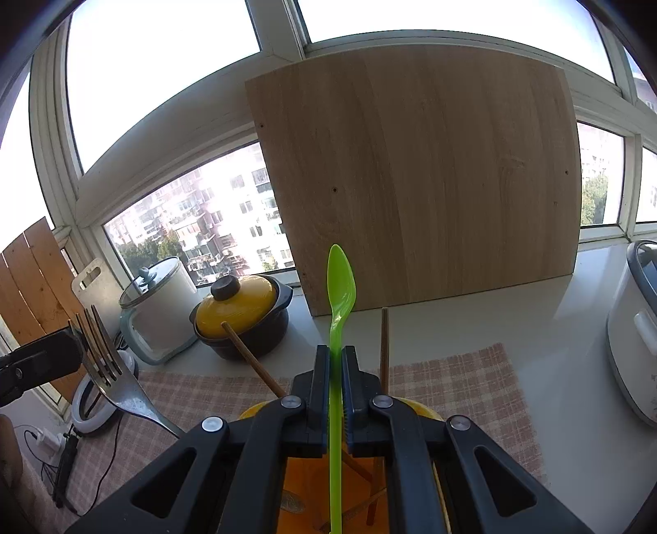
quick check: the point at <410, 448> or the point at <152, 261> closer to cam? the point at <410, 448>
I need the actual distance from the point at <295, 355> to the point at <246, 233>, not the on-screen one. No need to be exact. 294 mm
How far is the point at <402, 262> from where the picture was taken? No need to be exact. 384 mm
